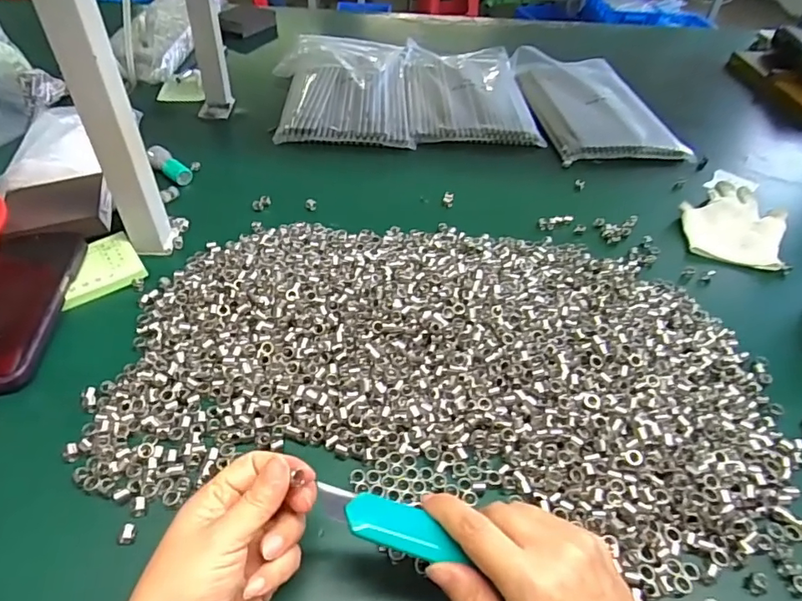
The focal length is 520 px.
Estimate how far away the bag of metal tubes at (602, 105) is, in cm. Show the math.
Edges: (513, 54), (694, 159)
Physical size ≈ 32.3 cm
Size in pixels = √((694 − 513)² + (159 − 54)²) = 209 px
Distance = focal length × physical size ÷ size in pixels = 520 × 32.3 ÷ 209 = 80.4 cm
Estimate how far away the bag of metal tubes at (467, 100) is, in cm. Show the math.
Edges: (410, 125), (537, 126)
Physical size ≈ 19.9 cm
Size in pixels = √((537 − 410)² + (126 − 125)²) = 127 px
Distance = focal length × physical size ÷ size in pixels = 520 × 19.9 ÷ 127 = 81.5 cm
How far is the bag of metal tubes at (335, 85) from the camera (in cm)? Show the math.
Edges: (272, 139), (415, 139)
Physical size ≈ 21.5 cm
Size in pixels = 415 − 272 = 143 px
Distance = focal length × physical size ÷ size in pixels = 520 × 21.5 ÷ 143 = 78.2 cm
